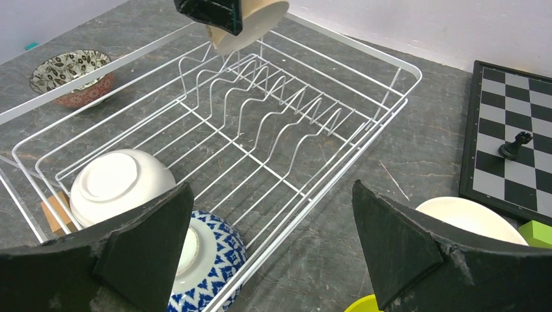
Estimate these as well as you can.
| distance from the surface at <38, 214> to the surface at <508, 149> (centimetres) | 62 |
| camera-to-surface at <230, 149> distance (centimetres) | 41 |
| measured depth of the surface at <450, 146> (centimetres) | 42 |
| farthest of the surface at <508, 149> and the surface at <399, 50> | surface at <399, 50> |
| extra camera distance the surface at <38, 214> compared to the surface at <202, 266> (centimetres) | 11 |
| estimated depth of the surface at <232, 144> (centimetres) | 42 |
